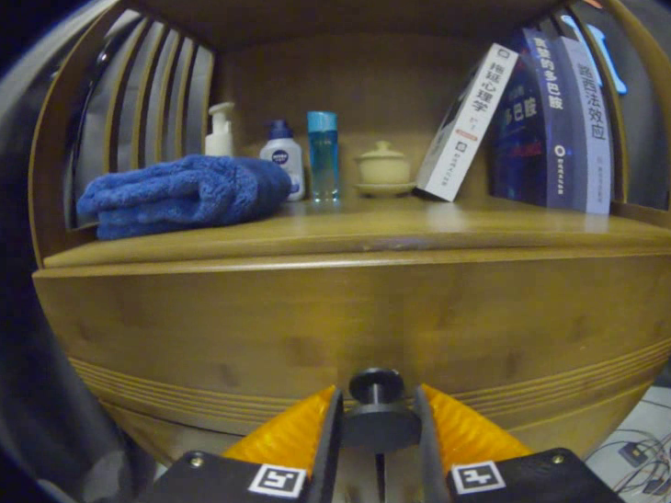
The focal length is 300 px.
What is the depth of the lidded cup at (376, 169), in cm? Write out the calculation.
Real size ≈ 6.8 cm
Opposite edges: (358, 169), (410, 169)
Size in the image = 410 − 358 = 52 px
Depth = focal length × real size / size in the image = 300 × 6.8 / 52 = 39.2 cm
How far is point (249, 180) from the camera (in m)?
0.19
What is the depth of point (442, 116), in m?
0.44
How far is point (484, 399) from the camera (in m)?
0.15
